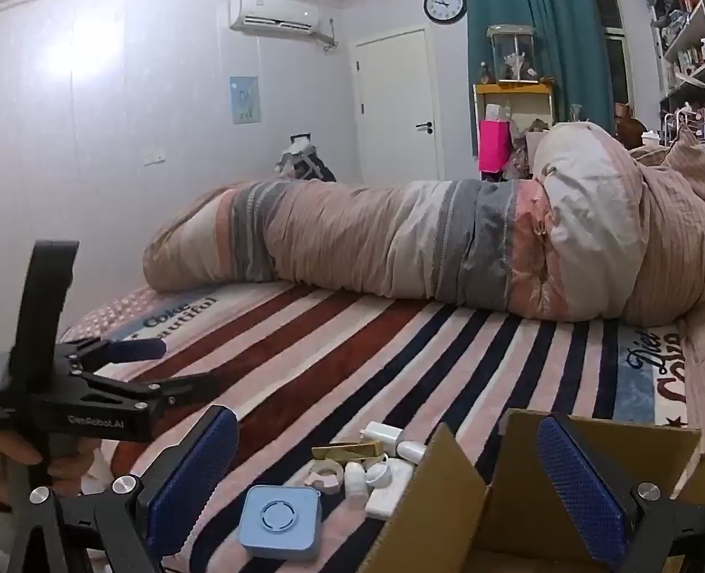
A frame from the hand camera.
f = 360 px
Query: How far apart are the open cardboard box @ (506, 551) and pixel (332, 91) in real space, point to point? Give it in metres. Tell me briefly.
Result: That's roughly 3.69 meters.
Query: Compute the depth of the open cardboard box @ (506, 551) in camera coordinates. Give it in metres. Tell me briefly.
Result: Close to 0.23 meters.
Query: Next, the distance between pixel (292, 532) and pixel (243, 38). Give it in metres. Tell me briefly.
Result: Roughly 3.17 meters.
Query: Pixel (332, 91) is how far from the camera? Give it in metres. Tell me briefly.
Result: Approximately 3.17 meters.
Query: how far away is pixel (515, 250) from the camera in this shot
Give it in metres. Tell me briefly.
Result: That's 0.61 meters.
